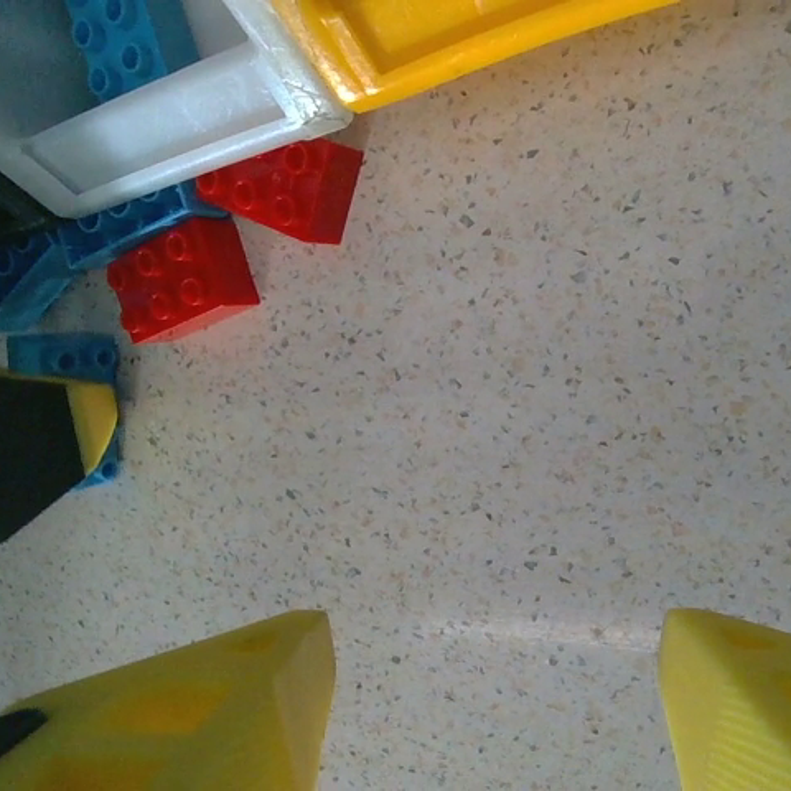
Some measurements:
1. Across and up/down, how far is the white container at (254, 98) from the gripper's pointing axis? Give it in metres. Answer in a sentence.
It's 0.066 m left and 0.069 m up.
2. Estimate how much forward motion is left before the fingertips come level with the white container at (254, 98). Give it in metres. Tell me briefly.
Around 0.128 m to go.
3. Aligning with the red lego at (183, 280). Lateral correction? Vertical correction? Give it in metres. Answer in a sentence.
That's 0.107 m left and 0.012 m up.
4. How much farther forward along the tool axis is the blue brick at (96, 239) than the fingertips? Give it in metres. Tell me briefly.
0.168 m in the pointing direction.
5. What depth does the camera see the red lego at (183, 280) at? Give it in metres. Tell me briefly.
Estimated at 0.222 m.
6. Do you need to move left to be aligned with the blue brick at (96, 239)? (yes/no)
yes
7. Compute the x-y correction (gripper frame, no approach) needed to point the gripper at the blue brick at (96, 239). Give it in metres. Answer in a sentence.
It's 0.145 m left and 0.022 m up in the gripper's frame.
